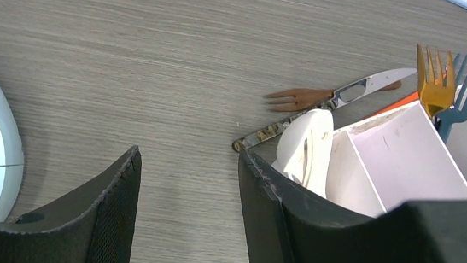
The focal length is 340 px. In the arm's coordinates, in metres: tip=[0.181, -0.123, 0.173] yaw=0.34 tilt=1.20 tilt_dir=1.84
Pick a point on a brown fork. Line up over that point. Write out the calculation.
Brown fork: at (299, 99)
Spot straight below the gripper: (161, 193)
Error right in the picture: about 0.138 m
Error up in the picture: about 0.096 m
Picture right, in the arm's axes = (cos(yaw), sin(yaw)) = (cos(0.34), sin(0.34)) = (0.943, 0.333)
Picture up, in the arm's axes = (-sin(yaw), cos(yaw)) = (-0.333, 0.943)
Move = error right * picture right + error up * picture up = 0.138 * (0.943, 0.333) + 0.096 * (-0.333, 0.943) = (0.098, 0.136) m
Goal = tip + move = (0.181, -0.123) + (0.098, 0.136) = (0.279, 0.013) m
Distance to move = sqrt(0.098^2 + 0.136^2) = 0.168 m
Already lined up (within 0.02 m)? 0.168 >= 0.02, so no
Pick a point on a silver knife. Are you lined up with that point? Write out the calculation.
Silver knife: at (371, 84)
Spot straight below the gripper: (161, 193)
Error right in the picture: about 0.222 m
Error up in the picture: about 0.119 m
Picture right, in the arm's axes = (cos(yaw), sin(yaw)) = (cos(0.34), sin(0.34)) = (0.943, 0.333)
Picture up, in the arm's axes = (-sin(yaw), cos(yaw)) = (-0.333, 0.943)
Move = error right * picture right + error up * picture up = 0.222 * (0.943, 0.333) + 0.119 * (-0.333, 0.943) = (0.170, 0.186) m
Goal = tip + move = (0.181, -0.123) + (0.170, 0.186) = (0.351, 0.063) m
Distance to move = sqrt(0.170^2 + 0.186^2) = 0.252 m
Lined up (within 0.02 m)? 0.252 >= 0.02, so no
